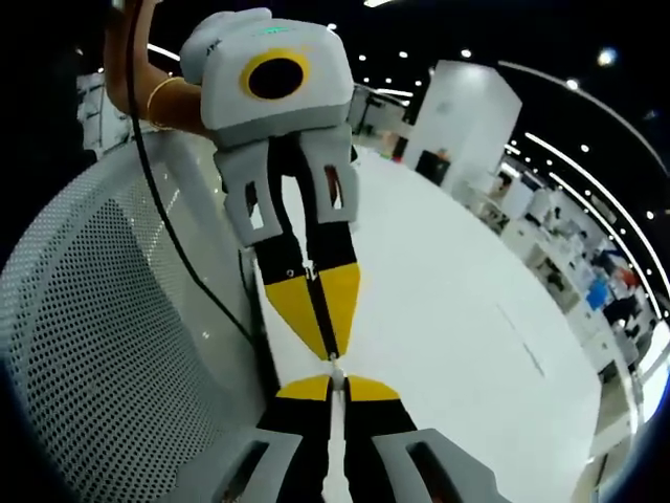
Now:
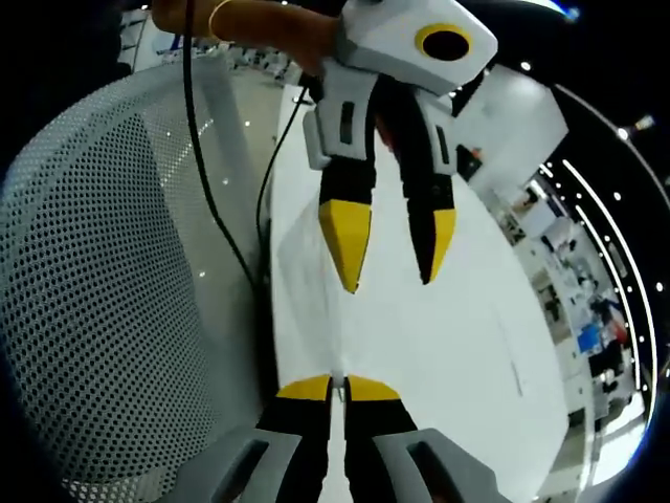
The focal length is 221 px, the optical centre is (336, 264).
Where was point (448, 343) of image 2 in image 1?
[453, 346]
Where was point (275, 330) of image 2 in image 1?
[278, 373]
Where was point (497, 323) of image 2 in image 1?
[499, 312]
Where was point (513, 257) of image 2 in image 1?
[502, 245]
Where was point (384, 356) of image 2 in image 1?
[390, 375]
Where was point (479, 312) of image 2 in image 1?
[478, 308]
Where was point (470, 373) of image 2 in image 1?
[483, 369]
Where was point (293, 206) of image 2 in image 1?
hidden
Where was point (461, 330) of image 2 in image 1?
[463, 331]
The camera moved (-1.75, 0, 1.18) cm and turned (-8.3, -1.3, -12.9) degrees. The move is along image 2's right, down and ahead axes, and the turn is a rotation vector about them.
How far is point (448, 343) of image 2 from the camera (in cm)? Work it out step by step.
Same point in image 1: (453, 346)
Lens distortion: too large to triangulate
Depth ≈ 35.9 cm
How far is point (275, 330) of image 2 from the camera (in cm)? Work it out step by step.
Same point in image 1: (278, 373)
Lens distortion: too large to triangulate
Depth ≈ 25.7 cm
